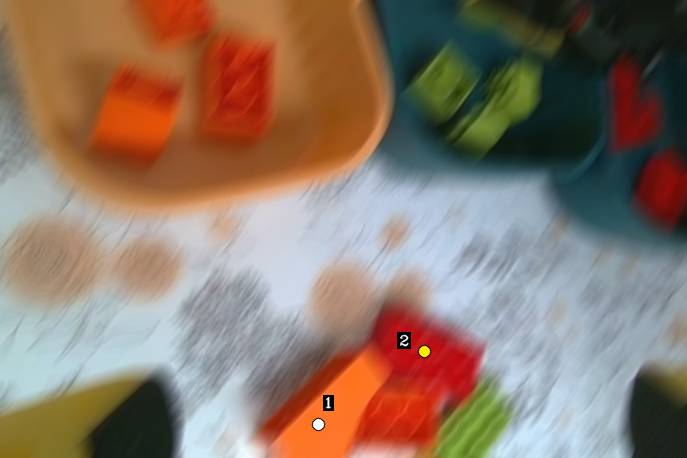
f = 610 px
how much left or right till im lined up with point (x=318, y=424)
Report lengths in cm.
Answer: left by 3.5
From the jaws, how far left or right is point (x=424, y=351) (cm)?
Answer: right by 1.7
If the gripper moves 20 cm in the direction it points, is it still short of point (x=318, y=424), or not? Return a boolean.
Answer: False
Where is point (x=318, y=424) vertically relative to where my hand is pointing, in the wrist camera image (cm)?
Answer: down by 15.6
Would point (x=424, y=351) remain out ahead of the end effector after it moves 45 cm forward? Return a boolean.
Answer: False
